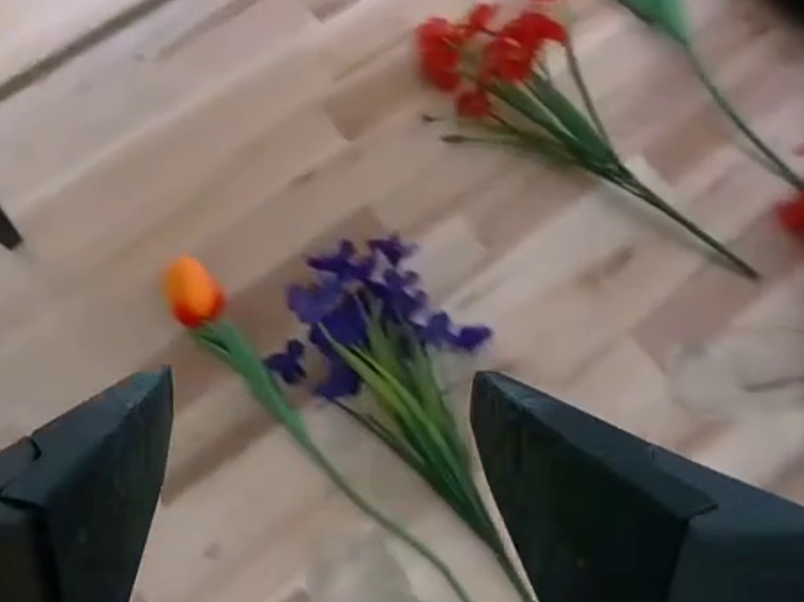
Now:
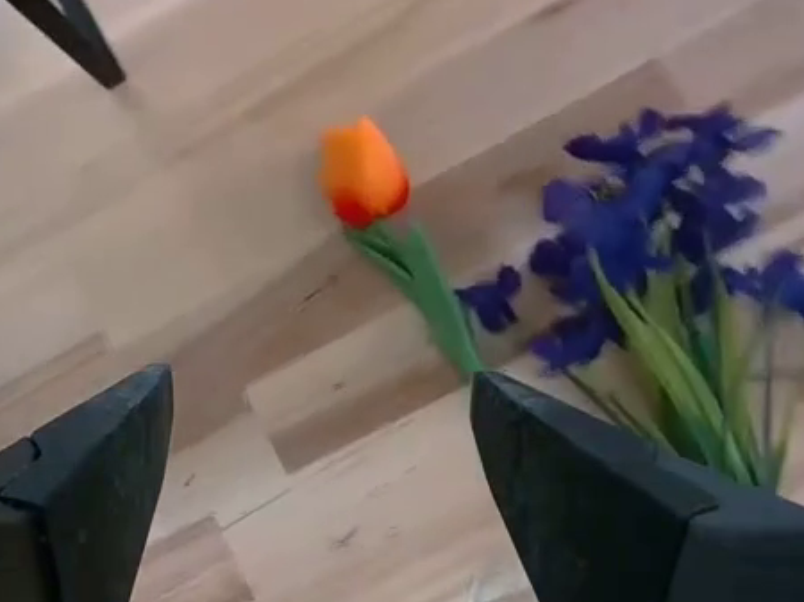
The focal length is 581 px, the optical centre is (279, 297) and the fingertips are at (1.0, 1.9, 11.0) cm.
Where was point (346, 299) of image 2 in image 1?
[193, 376]
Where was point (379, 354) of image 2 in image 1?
[219, 411]
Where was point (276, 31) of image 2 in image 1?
[125, 203]
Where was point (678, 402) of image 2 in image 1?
[403, 417]
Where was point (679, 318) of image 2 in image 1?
[395, 360]
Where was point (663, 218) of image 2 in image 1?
[373, 301]
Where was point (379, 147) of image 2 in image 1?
[200, 273]
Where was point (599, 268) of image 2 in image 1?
[336, 335]
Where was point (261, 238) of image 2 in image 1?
[128, 341]
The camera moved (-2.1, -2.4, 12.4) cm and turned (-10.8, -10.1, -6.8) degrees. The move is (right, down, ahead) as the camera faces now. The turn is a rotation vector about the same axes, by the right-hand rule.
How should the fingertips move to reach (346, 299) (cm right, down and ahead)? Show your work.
Match in image 1: (193, 376)
Lens distortion: small
With the camera's turn undone = (193, 376) rotated by (10.8, 10.1, 6.8) degrees = (294, 261)
Shift in x = 294 - 346 = -52 px
Pixels from centre = 294 - 279 = 15 px
Depth = (focal length × move right - pixels from centre × move ahead) / shift = (581 × (-2.1) - 15 × 12.4) / (-52) = (-1220.1 - 186) / (-52) = -1406.1 / (-52) = 27.0 cm
Right of the camera = (x - centre x) × depth / focal length = (346 - 279) × 27.0 / 581 = 3.1 cm
Down from the camera = (y - centre y) × depth / focal length = (299 - 297) × 27.0 / 581 = 0.1 cm
Offset = (right, down, depth) - fingertips = (3.1, 0.1, 27.0) - (1.0, 1.9, 11.0) = (2.1, -1.8, 16.0) cm
Is that point where the fingertips would close? no
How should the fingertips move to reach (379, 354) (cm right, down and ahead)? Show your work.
Match in image 1: (219, 411)
Lens distortion: small
With the camera's turn undone = (219, 411) rotated by (10.8, 10.1, 6.8) degrees = (316, 298)
Shift in x = 316 - 379 = -63 px
Pixels from centre = 316 - 279 = 37 px
Depth = (focal length × move right - pixels from centre × move ahead) / shift = (581 × (-2.1) - 37 × 12.4) / (-63) = (-1220.1 - 458.8) / (-63) = -1678.9 / (-63) = 26.6 cm
Right of the camera = (x - centre x) × depth / focal length = (379 - 279) × 26.6 / 581 = 4.6 cm
Down from the camera = (y - centre y) × depth / focal length = (354 - 297) × 26.6 / 581 = 2.6 cm
Offset = (right, down, depth) - fingertips = (4.6, 2.6, 26.6) - (1.0, 1.9, 11.0) = (3.6, 0.7, 15.6) cm
Is that point where the fingertips would close? no
